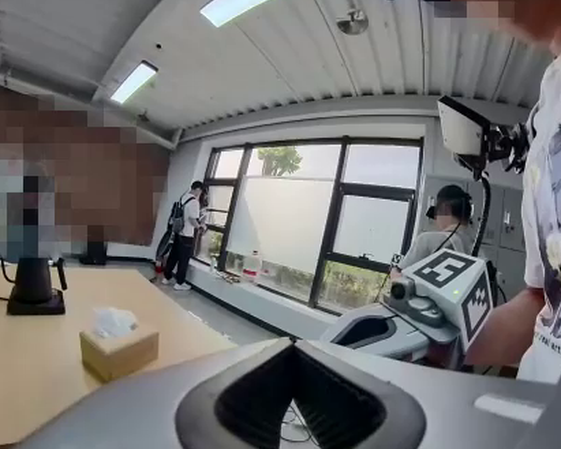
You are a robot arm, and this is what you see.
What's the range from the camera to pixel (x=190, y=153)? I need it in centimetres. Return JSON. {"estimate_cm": 378.4}
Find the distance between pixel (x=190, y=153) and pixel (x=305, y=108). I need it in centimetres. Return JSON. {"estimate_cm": 246.6}
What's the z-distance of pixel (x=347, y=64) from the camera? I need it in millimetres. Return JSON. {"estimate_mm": 1661}
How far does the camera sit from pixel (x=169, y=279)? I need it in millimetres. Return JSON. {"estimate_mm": 3174}
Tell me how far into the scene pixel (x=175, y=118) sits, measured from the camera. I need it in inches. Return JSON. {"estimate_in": 134.9}
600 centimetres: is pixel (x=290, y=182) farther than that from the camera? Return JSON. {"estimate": false}
